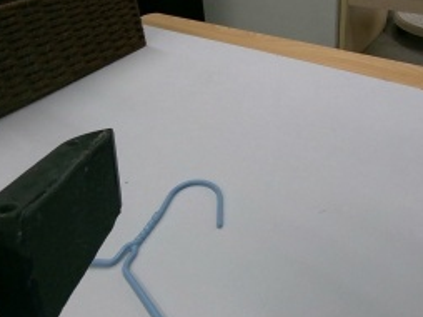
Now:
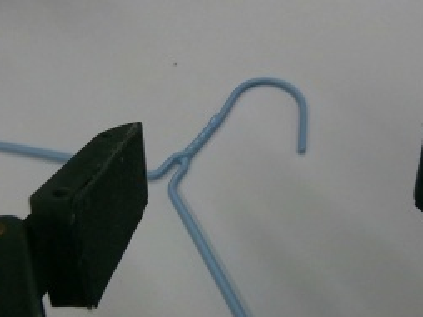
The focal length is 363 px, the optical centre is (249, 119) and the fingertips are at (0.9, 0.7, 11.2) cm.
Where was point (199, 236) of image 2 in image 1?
[147, 299]
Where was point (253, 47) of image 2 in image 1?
[182, 160]
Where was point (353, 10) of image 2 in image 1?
[253, 123]
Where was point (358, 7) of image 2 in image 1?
[256, 120]
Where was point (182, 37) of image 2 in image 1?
[130, 162]
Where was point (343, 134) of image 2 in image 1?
[249, 209]
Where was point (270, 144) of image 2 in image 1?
[198, 226]
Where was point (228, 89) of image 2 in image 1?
[165, 192]
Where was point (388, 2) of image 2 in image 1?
[277, 113]
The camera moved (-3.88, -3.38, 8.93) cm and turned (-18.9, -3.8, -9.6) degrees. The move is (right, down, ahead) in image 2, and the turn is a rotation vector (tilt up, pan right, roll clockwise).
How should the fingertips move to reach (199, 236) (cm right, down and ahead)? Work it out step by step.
In image 1: (147, 299)
Lens distortion: small
With the camera's turn undone = (147, 299) rotated by (18.9, 3.8, 9.6) degrees = (164, 150)
Parallax in y = 150 - 236 = -86 px
Pixels from centre = 150 - 119 = 31 px
Depth = (focal length * move down - pixels from centre * move ahead) / parallax = (363 * (-3.38) - 31 * 8.93) / (-86) = (-1226.94 - 276.83) / (-86) = -1503.77 / (-86) = 17.5 cm
Right of the camera = (x - centre x) * depth / focal length = (199 - 249) * 17.5 / 363 = -2.4 cm
Down from the camera = (y - centre y) * depth / focal length = (236 - 119) * 17.5 / 363 = 5.6 cm
Offset = (right, down, depth) - fingertips = (-2.4, 5.6, 17.5) - (0.9, 0.7, 11.2) = (-3.3, 4.9, 6.3) cm
Between the fingers? no
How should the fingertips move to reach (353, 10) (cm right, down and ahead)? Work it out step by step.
In image 1: (253, 123)
Lens distortion: small
With the camera's turn undone = (253, 123) rotated by (18.9, 3.8, 9.6) degrees = (288, 2)
Parallax in x = 288 - 353 = -65 px
Pixels from centre = 288 - 249 = 39 px
Depth = (focal length * move right - pixels from centre * move ahead) / parallax = (363 * (-3.88) - 39 * 8.93) / (-65) = (-1408.44 - 348.27) / (-65) = -1756.71 / (-65) = 27.0 cm
Right of the camera = (x - centre x) * depth / focal length = (353 - 249) * 27.0 / 363 = 7.7 cm
Down from the camera = (y - centre y) * depth / focal length = (10 - 119) * 27.0 / 363 = -8.1 cm
Offset = (right, down, depth) - fingertips = (7.7, -8.1, 27.0) - (0.9, 0.7, 11.2) = (6.8, -8.8, 15.8) cm
Between the fingers? no
